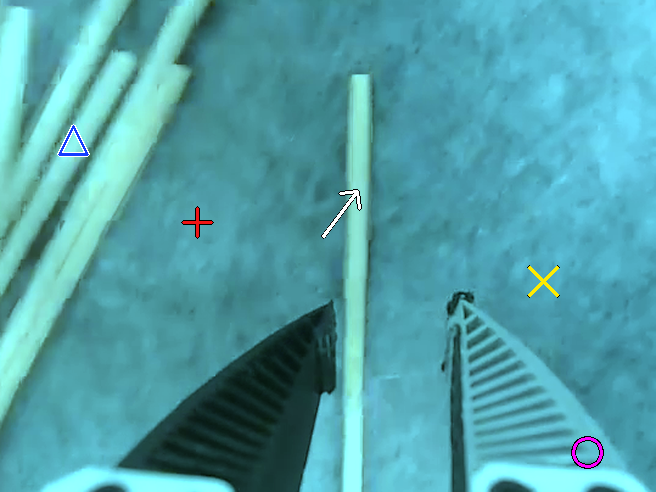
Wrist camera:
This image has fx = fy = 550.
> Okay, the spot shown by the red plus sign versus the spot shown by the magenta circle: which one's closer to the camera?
The spot shown by the magenta circle
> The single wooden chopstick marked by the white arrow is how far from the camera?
About 151 mm
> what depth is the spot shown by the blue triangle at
About 155 mm
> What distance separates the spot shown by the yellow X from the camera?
About 152 mm
